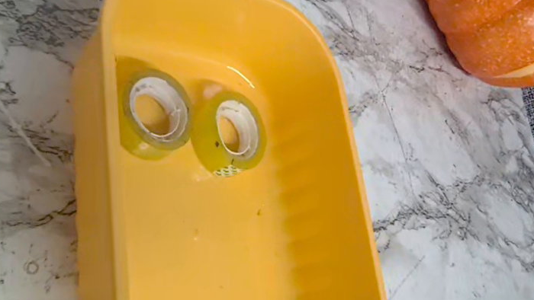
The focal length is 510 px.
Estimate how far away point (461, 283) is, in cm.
45.4
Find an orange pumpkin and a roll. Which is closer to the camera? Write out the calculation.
Orange pumpkin: at (514, 8), depth ≈ 49.3 cm
Roll: at (230, 138), depth ≈ 32.0 cm
Compare the depths: 32.0 < 49.3
Closer: roll
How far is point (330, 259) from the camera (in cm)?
29.7
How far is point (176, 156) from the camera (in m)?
0.290
